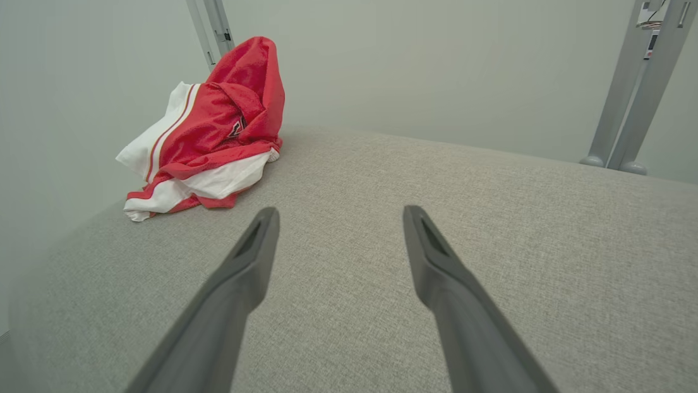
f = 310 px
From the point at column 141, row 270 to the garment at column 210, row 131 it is 176 mm.
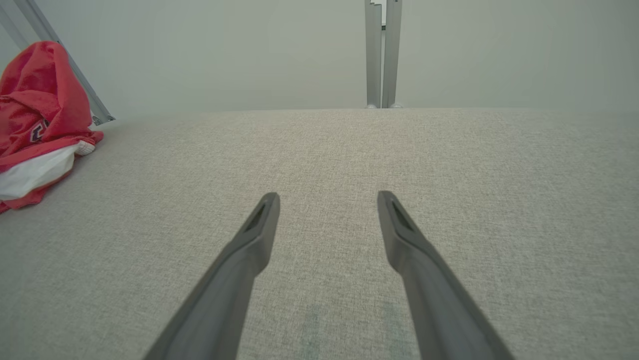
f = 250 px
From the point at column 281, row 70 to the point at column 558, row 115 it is 575 mm.
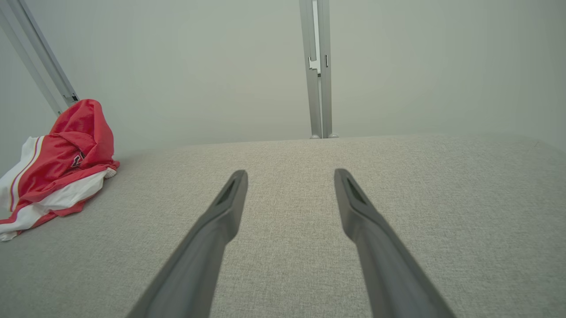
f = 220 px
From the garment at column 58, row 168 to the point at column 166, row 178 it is 191 mm.
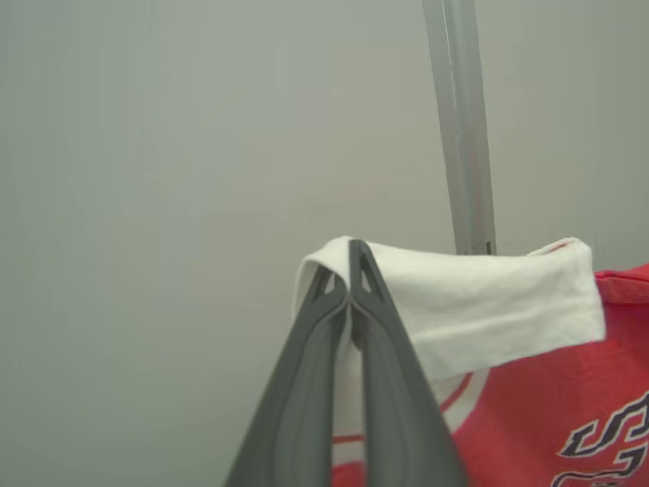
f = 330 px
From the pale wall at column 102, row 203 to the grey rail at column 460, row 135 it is 475 mm.
